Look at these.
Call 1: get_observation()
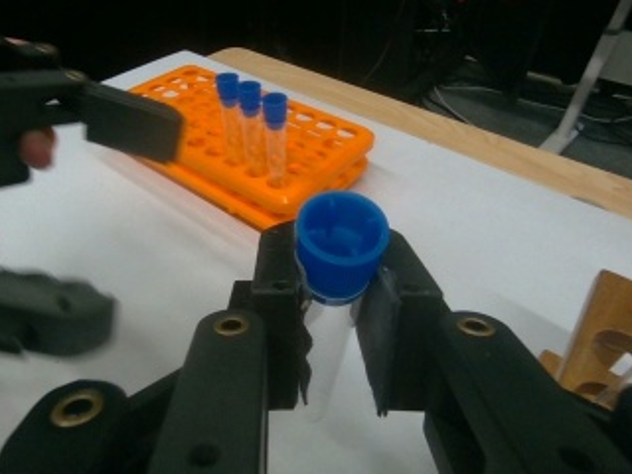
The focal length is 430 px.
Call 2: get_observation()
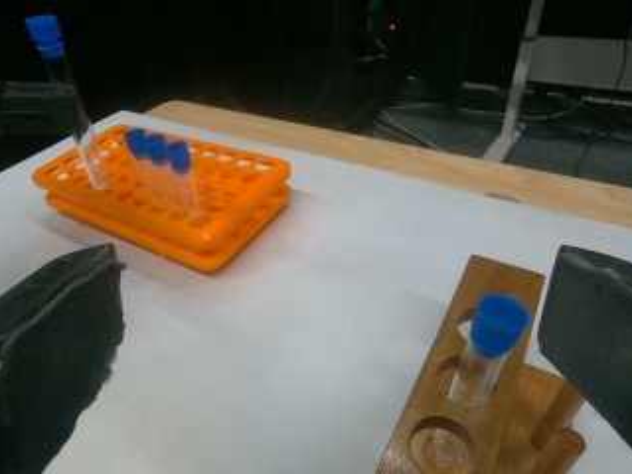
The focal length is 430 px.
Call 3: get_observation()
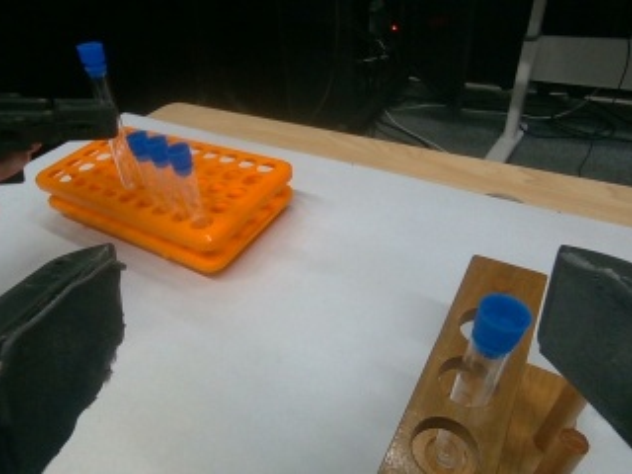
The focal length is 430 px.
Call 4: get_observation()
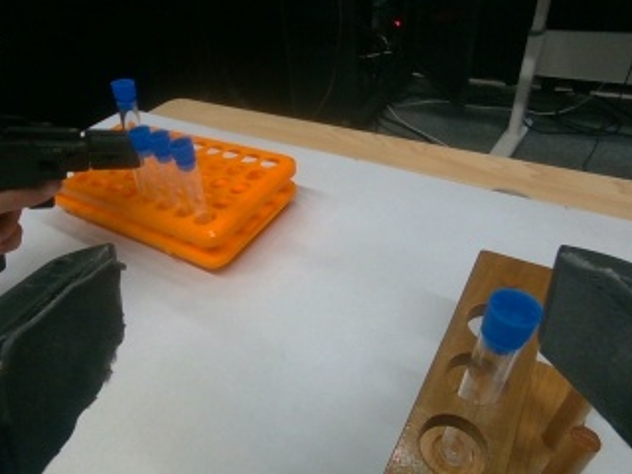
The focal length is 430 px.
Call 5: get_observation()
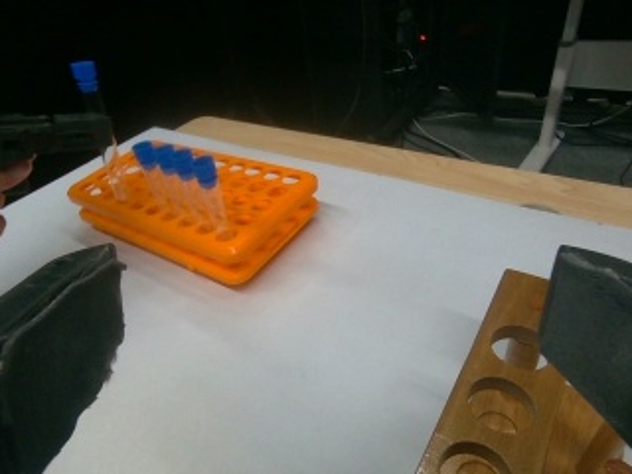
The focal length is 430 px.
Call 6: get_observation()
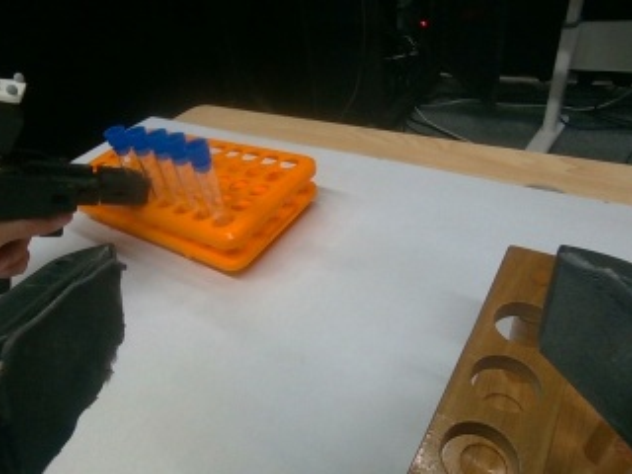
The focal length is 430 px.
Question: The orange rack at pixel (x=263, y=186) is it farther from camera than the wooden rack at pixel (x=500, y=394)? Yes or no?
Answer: yes

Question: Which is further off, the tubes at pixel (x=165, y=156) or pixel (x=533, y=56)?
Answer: pixel (x=533, y=56)

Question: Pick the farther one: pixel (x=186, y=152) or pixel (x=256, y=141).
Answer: pixel (x=256, y=141)

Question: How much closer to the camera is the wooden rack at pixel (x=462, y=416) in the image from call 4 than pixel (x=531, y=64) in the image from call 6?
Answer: 1830 millimetres

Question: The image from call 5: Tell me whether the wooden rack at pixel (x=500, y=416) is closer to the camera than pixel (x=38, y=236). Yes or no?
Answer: yes

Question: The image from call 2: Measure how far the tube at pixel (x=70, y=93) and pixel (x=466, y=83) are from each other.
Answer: 2195 millimetres

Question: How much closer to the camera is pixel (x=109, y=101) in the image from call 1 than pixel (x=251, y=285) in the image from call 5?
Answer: 191 millimetres

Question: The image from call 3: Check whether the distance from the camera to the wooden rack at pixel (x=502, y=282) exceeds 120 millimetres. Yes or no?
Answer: yes

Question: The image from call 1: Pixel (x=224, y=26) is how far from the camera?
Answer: 1503 millimetres

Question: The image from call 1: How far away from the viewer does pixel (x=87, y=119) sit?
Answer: 164 millimetres

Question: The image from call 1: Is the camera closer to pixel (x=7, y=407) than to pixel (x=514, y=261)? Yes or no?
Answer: yes

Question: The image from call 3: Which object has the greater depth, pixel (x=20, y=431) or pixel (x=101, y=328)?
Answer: pixel (x=101, y=328)

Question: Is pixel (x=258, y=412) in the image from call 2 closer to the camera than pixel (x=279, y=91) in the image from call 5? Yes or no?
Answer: yes

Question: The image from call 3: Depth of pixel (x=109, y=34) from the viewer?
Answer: 1284 millimetres

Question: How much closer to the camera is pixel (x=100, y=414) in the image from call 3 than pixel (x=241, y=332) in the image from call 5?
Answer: 52 millimetres

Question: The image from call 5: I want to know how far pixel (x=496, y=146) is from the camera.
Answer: 1751 millimetres

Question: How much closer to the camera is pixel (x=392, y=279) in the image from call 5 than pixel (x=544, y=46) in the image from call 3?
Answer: 1138 millimetres

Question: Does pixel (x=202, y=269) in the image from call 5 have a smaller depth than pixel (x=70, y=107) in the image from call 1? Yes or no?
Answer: no

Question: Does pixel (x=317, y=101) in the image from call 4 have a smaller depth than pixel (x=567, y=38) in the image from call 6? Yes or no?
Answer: no

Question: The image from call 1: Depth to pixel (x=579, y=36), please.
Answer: 1859 millimetres

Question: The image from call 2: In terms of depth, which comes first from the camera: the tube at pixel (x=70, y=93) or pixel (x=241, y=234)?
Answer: the tube at pixel (x=70, y=93)

